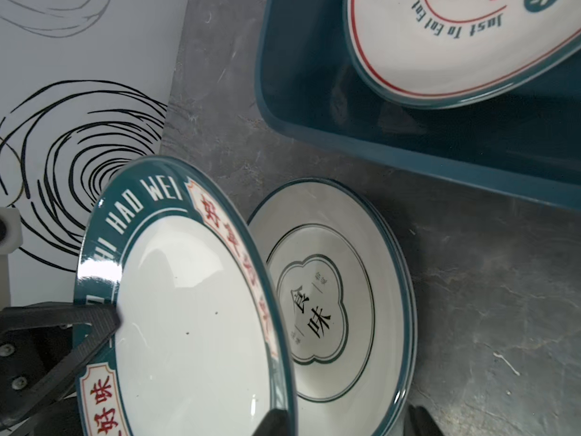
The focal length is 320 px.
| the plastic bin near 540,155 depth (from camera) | 14.9 cm |
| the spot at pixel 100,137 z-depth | 60.6 cm |
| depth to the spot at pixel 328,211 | 24.9 cm |
